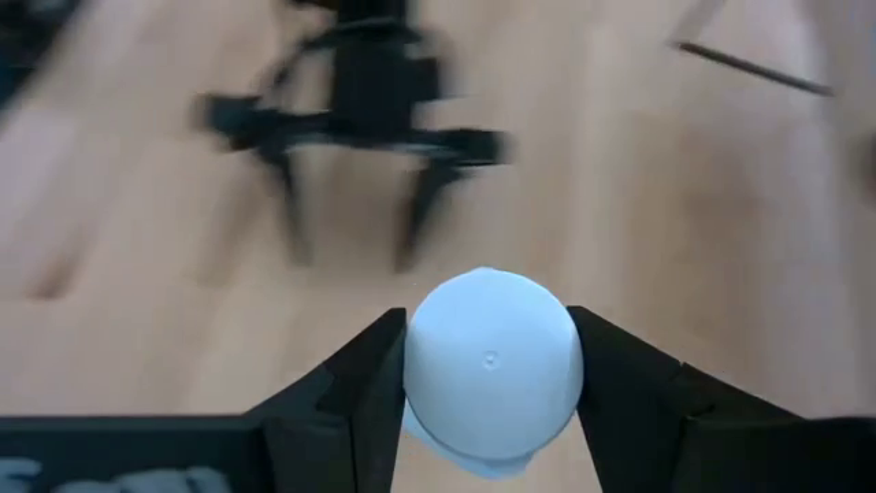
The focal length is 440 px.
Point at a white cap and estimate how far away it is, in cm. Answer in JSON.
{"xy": [494, 358], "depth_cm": 8.9}
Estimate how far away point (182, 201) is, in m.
0.306
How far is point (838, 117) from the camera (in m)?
0.457
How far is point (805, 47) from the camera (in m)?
0.487
